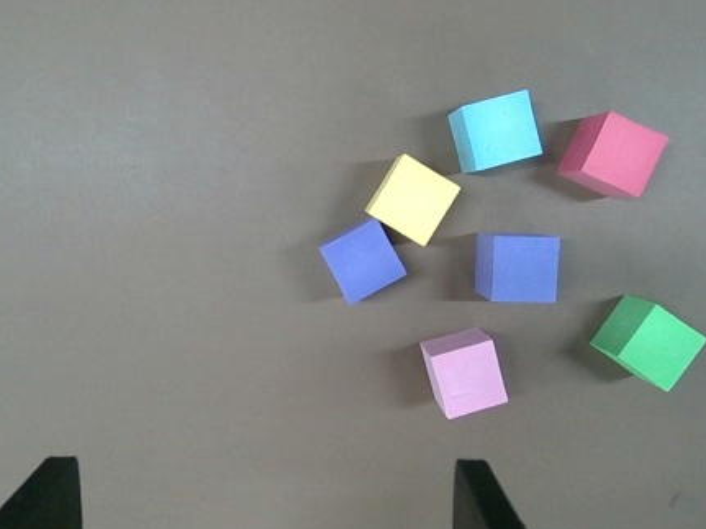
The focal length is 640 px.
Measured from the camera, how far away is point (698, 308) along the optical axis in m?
0.67

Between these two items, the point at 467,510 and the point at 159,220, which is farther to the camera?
the point at 159,220

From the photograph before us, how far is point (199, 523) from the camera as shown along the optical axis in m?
0.66

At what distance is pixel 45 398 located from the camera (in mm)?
637

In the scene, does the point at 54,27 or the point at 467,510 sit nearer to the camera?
the point at 467,510

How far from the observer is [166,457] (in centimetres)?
65.1

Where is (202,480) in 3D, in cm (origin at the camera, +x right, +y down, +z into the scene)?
(-15.8, 22.6, 65.6)

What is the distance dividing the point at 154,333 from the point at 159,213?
12.2 centimetres

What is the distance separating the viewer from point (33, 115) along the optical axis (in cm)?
60.8

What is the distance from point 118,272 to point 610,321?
1.635 feet

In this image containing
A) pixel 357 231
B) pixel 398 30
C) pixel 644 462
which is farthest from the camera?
pixel 644 462

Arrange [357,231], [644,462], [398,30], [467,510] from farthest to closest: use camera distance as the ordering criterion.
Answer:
[644,462] → [398,30] → [357,231] → [467,510]

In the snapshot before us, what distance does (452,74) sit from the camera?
63.1cm

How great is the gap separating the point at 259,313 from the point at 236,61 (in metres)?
0.25

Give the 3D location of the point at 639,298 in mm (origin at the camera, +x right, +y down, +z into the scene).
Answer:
(279, 33, 640)

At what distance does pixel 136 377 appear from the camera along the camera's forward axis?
0.64 meters

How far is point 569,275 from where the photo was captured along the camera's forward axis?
0.66 m

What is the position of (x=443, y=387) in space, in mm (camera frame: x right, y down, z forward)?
(83, 114, 600)

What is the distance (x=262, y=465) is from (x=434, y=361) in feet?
0.71

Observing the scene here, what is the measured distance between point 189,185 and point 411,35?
265 millimetres

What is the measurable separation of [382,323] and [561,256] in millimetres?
193

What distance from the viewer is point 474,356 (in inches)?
23.57
